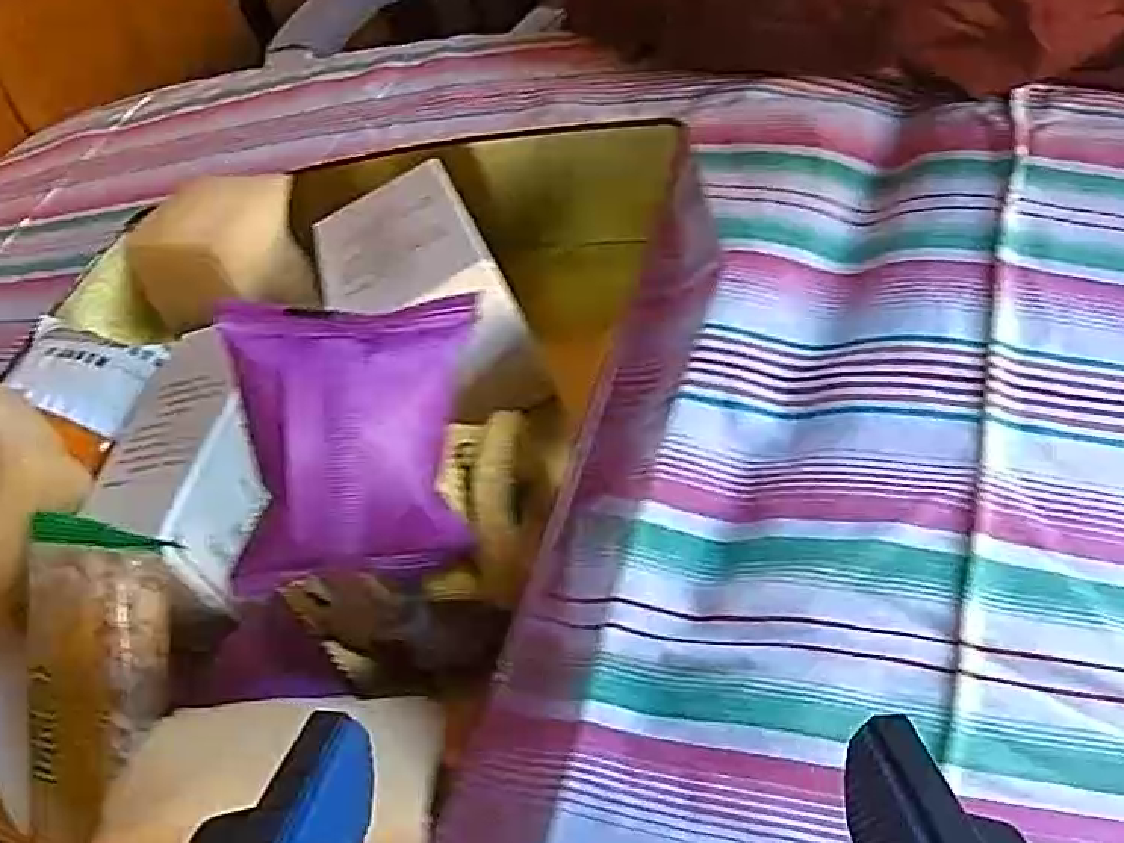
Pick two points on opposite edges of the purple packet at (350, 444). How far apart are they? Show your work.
Physical size ≈ 5.2 cm
Endpoints: (346, 314), (355, 570)
Apparent size = sqrt((355 - 346)^2 + (570 - 314)^2) = 256 px
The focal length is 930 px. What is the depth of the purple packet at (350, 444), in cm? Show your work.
Depth = focal length * physical size / apparent size = 930 * 5.2 / 256 = 18.9 cm
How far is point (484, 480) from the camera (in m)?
0.215
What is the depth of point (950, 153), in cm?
31.8
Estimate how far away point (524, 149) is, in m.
0.308
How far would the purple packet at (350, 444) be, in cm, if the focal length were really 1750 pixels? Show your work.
Depth = focal length * physical size / apparent size = 1750 * 5.2 / 256 = 35.5 cm
